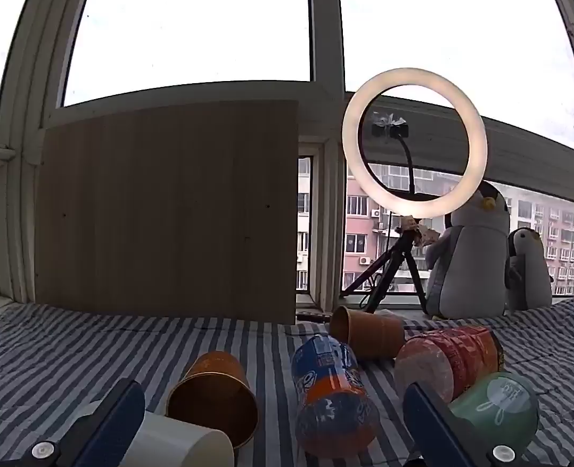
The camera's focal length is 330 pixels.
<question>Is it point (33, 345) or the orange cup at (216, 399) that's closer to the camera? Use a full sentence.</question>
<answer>In the comparison between point (33, 345) and the orange cup at (216, 399), the closer to the camera is the orange cup at (216, 399).</answer>
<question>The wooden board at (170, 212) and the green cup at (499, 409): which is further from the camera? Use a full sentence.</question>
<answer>Measured from the camera, the farther of the wooden board at (170, 212) and the green cup at (499, 409) is the wooden board.</answer>
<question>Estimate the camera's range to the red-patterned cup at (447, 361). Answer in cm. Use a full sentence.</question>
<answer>The estimated depth of the red-patterned cup at (447, 361) from the camera is 23.7 cm.</answer>
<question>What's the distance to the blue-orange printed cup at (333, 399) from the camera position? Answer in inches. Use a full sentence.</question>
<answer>In camera coordinates, the blue-orange printed cup at (333, 399) has a depth of 8.1 in.</answer>
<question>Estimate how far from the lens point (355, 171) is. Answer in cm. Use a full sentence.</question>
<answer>Looking through the camera, point (355, 171) is about 57.1 cm away.</answer>
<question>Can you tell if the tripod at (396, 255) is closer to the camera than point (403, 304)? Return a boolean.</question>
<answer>true</answer>
